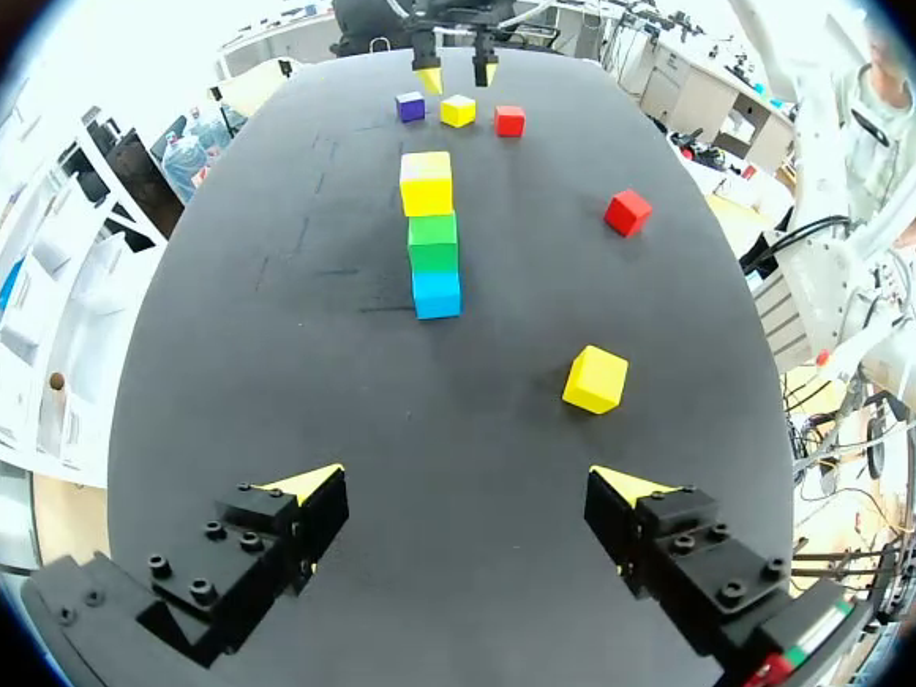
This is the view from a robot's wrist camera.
Q1. I need the width of the green cube at pixel (430,232). [millimeters] Number only.
A1. 29

Q2. Work out whether the green cube at pixel (430,232) or the red cube at pixel (627,215) is the more distant one.
A2. red cube

